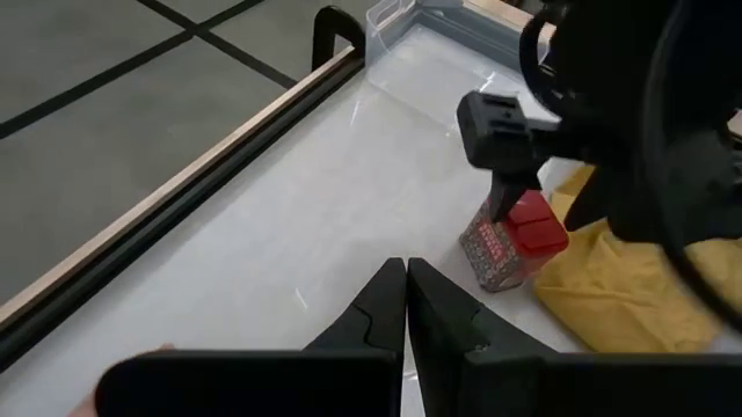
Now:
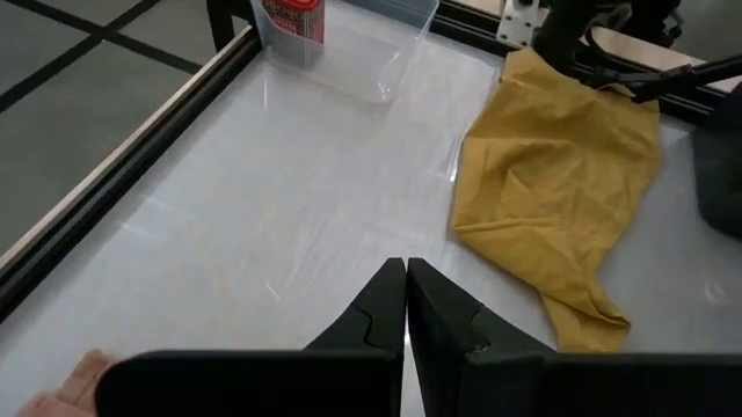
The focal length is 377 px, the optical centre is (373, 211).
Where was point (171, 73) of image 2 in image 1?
[249, 74]
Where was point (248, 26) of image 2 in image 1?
[350, 46]
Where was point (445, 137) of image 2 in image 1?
hidden
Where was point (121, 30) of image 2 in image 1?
[212, 29]
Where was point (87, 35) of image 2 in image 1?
[182, 30]
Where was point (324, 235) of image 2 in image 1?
hidden
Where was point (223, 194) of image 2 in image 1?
[306, 209]
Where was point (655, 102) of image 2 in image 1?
out of view
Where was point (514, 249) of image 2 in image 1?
[600, 323]
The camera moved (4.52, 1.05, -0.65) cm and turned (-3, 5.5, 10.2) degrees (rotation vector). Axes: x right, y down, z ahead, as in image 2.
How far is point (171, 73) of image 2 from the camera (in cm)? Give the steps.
In image 1: (249, 74)
Lens distortion: small
Without the rotation = (249, 74) rotated by (3, -5.5, -10.2) degrees = (179, 74)
Shift in x = 179 - 171 = 8 px, too small to triangulate
Depth by eye ≈ 159.5 cm
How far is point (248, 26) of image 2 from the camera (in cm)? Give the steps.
In image 1: (350, 46)
Lens distortion: small
Without the rotation = (350, 46) rotated by (3, -5.5, -10.2) degrees = (281, 30)
Shift in x = 281 - 248 = 33 px
Pixels from centre = 281 - 373 = -92 px
Depth = (focal length * move right - pixels from centre * move ahead) / shift = (377 * 4.52 - (-92) * (-0.65)) / 33 = (1704.04 - 59.8) / 33 = 1644.24 / 33 = 49.8 cm
